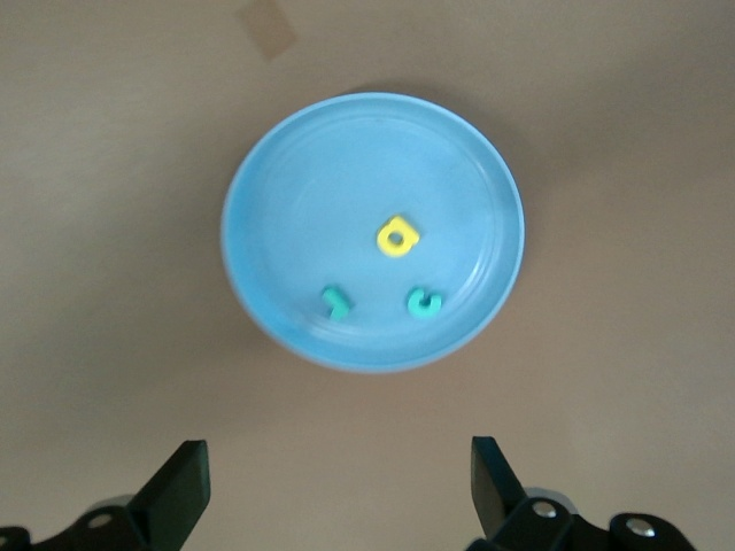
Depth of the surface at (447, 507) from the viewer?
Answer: Approx. 45.6 centimeters.
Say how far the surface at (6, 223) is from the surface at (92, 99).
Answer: Approx. 11.6 centimeters.
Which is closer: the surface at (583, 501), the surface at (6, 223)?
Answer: The surface at (6, 223).
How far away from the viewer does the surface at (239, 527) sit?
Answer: Approx. 46.9 centimeters.
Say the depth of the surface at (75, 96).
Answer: Approx. 26.9 centimeters.
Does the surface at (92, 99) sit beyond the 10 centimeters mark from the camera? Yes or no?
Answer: Yes.
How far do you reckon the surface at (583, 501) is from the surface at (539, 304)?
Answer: Approx. 25.1 centimeters.
